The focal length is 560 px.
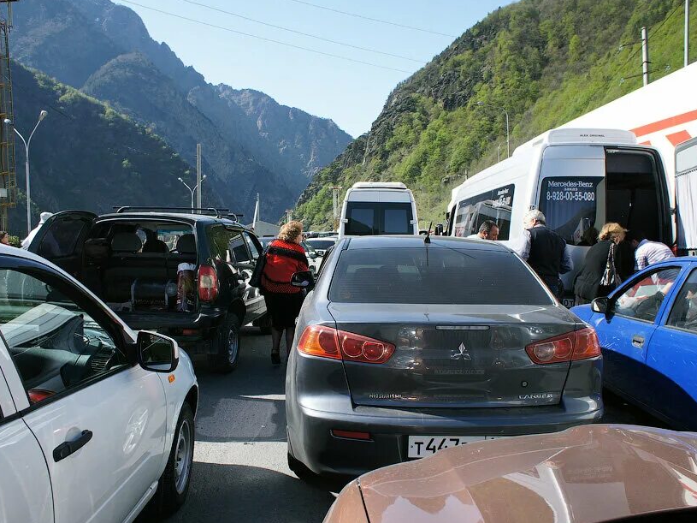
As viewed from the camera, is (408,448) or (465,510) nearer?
(465,510)

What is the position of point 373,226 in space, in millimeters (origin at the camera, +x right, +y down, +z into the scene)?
(657, -916, 14718)

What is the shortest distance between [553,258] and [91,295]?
5640mm

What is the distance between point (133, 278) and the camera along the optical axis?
6623mm

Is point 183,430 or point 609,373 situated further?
point 609,373

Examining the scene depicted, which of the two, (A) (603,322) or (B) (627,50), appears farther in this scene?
(B) (627,50)

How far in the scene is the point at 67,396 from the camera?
2.10 m

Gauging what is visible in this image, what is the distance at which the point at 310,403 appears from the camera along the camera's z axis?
2891mm

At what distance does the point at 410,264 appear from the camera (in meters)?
3.61

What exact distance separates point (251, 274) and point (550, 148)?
15.0 ft

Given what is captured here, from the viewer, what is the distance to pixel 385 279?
344cm

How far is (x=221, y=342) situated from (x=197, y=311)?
46 centimetres

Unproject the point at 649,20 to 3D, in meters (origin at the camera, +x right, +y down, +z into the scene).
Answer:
(33.90, -27.03, 62.59)

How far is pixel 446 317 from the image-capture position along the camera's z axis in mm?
2886

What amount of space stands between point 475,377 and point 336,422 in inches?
28.8

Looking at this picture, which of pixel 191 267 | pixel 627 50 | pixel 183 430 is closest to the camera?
pixel 183 430

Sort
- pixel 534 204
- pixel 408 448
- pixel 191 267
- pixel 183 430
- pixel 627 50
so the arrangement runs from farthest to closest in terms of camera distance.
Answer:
1. pixel 627 50
2. pixel 534 204
3. pixel 191 267
4. pixel 183 430
5. pixel 408 448

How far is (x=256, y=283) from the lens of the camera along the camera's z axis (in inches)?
255

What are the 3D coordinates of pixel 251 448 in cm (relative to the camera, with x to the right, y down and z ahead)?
(-71, 138, 416)

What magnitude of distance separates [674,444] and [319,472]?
5.71 feet

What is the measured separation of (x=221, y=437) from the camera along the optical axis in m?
4.38

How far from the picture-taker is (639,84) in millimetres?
46156

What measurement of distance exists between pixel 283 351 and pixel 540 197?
419cm
